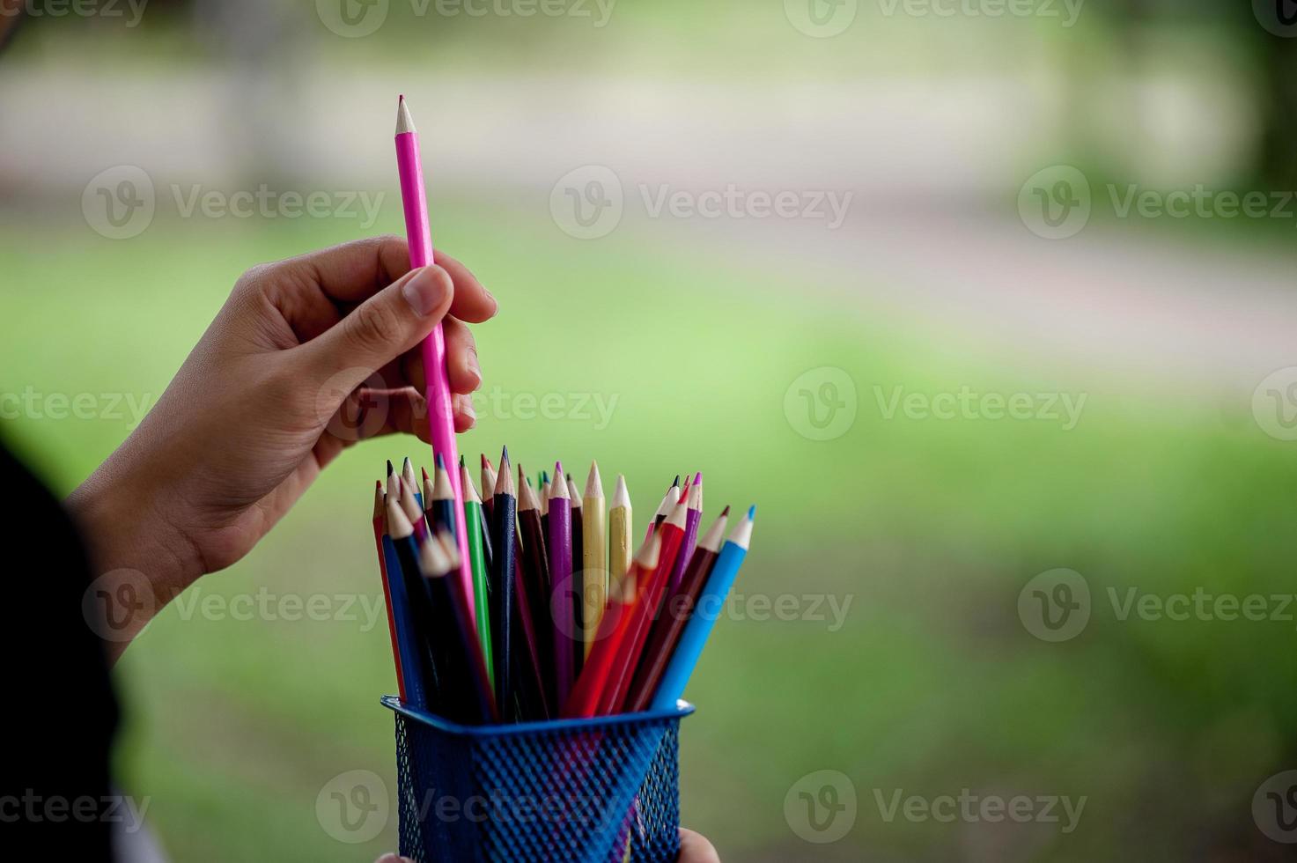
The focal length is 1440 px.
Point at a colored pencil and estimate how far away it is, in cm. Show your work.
Location: (435, 337)
Opposite edges: (403, 96), (469, 599)
Span in pixels = √((469 − 403)² + (599 − 96)²) = 507 px
Real span ≈ 15.9 cm
Distance = focal length × real span ÷ span in pixels = 1440 × 15.9 ÷ 507 = 45.2 cm
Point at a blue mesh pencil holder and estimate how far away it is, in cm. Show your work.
Location: (539, 789)
Opposite edges: (398, 786), (679, 789)
Span in pixels = √((679 − 398)² + (789 − 786)²) = 281 px
Real span ≈ 7.6 cm
Distance = focal length × real span ÷ span in pixels = 1440 × 7.6 ÷ 281 = 38.9 cm
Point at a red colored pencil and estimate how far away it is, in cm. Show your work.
Location: (536, 577)
Opposite edges: (520, 465), (551, 704)
Span in pixels = √((551 − 520)² + (704 − 465)²) = 241 px
Real span ≈ 7.1 cm
Distance = focal length × real span ÷ span in pixels = 1440 × 7.1 ÷ 241 = 42.4 cm
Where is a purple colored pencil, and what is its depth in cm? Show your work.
Location: (562, 583)
Opposite edges: (559, 463), (562, 703)
Span in pixels = √((562 − 559)² + (703 − 463)²) = 240 px
Real span ≈ 6.9 cm
Distance = focal length × real span ÷ span in pixels = 1440 × 6.9 ÷ 240 = 41.4 cm
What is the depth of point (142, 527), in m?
0.52
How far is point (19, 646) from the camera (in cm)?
43.1
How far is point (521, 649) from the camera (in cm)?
41.5
